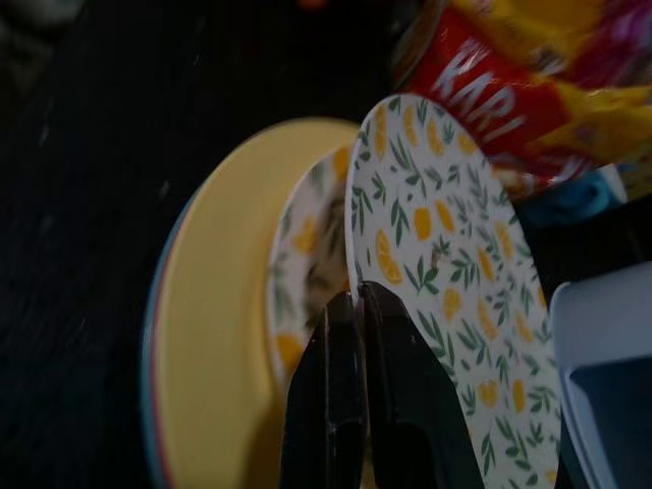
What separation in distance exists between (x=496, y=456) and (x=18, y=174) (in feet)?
0.670

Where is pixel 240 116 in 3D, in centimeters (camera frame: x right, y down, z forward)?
(-4.0, -5.5, 19.5)

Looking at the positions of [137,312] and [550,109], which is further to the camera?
[550,109]

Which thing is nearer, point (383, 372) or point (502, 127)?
point (383, 372)

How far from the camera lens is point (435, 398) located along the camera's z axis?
0.070 metres

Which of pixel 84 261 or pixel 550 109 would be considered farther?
pixel 550 109

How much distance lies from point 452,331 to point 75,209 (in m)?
0.154

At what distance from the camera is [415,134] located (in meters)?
0.197

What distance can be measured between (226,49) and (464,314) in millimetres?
175

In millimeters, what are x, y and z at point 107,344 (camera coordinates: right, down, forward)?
(-62, 31, 117)

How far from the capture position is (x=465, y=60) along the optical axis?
257mm

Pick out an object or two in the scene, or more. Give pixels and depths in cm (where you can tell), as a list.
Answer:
- patterned plate [448, 284]: 19.2 cm
- yellow plate [213, 337]

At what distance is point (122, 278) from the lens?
127mm

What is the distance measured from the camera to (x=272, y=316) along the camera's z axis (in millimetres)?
126

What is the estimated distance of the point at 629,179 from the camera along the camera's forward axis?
408mm

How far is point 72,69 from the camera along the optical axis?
146mm

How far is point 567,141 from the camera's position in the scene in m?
0.245

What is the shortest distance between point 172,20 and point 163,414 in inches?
6.78
